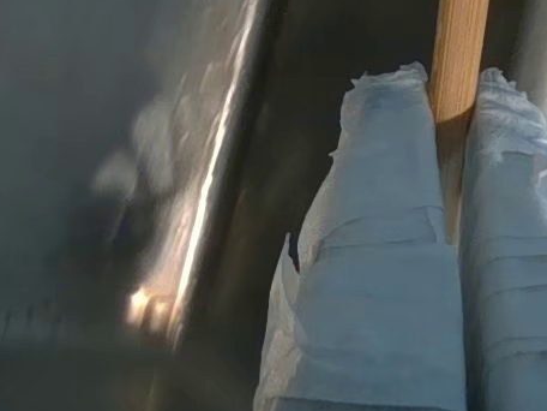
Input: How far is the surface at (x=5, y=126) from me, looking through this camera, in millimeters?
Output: About 398 mm
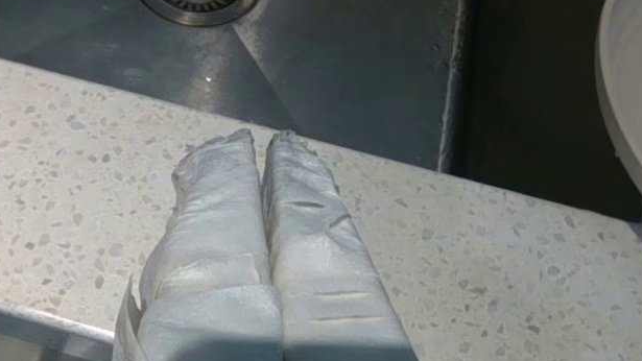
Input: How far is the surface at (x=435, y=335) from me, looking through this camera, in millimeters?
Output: About 242 mm
